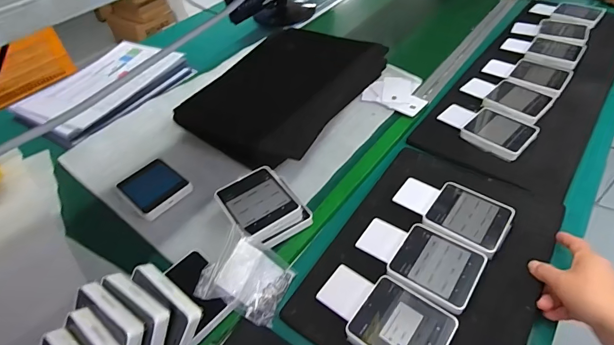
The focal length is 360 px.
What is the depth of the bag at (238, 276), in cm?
42.8
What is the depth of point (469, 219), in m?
0.49
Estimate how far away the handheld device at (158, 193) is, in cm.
56.8
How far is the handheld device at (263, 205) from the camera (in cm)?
49.1
